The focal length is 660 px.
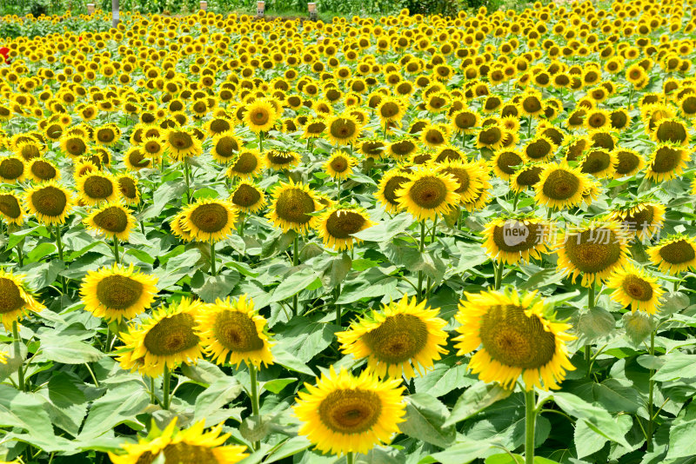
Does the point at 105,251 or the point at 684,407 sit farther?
the point at 105,251

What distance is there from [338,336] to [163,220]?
3442mm

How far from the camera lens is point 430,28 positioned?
1302 centimetres

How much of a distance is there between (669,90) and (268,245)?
5.42 meters

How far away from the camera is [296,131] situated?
7109mm

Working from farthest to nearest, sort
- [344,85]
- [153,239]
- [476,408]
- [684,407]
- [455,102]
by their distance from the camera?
[344,85] → [455,102] → [153,239] → [684,407] → [476,408]

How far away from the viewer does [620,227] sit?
2889mm

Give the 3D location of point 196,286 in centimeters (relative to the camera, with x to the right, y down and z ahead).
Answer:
(-88, 31, 381)

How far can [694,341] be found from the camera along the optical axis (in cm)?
274

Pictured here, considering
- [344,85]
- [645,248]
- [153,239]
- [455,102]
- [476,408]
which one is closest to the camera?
[476,408]

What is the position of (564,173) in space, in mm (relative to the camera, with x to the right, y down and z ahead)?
(1294, -351, 3955)

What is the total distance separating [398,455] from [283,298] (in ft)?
3.92

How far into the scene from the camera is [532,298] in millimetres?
1833

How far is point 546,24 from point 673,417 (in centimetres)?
1262

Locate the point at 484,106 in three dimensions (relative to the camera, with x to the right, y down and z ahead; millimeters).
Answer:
(1505, -1389, 7305)

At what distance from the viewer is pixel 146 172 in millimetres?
5812

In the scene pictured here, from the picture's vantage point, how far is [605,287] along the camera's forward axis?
10.5 ft

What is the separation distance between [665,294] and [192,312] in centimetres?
227

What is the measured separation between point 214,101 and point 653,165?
5136 millimetres

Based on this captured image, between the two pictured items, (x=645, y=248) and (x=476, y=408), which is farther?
(x=645, y=248)

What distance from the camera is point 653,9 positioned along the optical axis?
43.1ft

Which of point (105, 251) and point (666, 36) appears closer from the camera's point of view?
point (105, 251)

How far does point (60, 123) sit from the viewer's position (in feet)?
25.4
